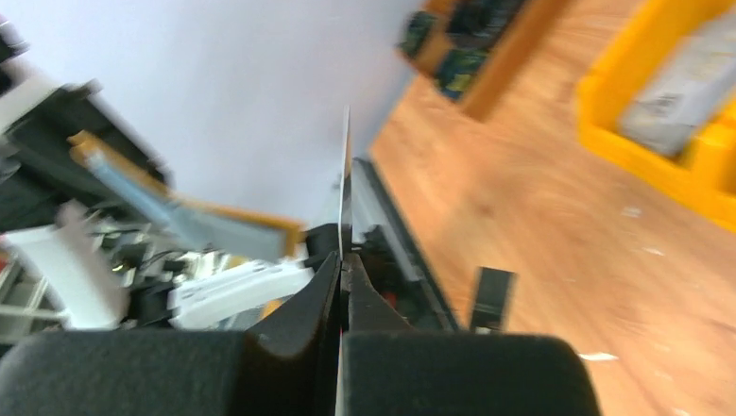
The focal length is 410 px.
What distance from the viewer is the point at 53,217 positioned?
399 mm

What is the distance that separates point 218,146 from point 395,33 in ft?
1.28

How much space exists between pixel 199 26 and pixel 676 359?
730mm

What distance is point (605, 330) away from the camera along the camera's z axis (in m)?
0.36

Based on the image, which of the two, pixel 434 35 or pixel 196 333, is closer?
pixel 196 333

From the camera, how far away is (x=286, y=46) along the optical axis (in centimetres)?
69.6

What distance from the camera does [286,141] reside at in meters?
0.81

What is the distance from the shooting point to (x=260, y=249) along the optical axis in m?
0.27

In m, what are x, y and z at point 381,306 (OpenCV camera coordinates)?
(0.003, 0.022, 0.092)

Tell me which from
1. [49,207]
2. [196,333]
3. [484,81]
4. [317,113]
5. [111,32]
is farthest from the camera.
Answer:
[317,113]

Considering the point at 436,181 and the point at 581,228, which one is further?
the point at 436,181

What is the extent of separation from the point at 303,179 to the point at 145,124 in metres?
0.32

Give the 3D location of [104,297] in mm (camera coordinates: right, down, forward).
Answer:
(-324, 110, 491)

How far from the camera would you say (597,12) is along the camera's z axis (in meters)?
0.47

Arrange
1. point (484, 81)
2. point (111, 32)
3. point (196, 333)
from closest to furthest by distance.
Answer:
point (196, 333)
point (484, 81)
point (111, 32)

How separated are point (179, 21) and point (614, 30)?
0.60 m

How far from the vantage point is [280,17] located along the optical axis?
0.67m

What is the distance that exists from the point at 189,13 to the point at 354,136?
0.36 meters

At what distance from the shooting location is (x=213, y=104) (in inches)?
28.44

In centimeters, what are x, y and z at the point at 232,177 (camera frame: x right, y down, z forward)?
(-27.5, -6.2, 82.2)

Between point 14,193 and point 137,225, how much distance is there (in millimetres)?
157

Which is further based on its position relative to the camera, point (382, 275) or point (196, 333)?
point (382, 275)

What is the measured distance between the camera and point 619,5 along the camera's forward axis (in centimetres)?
44.6
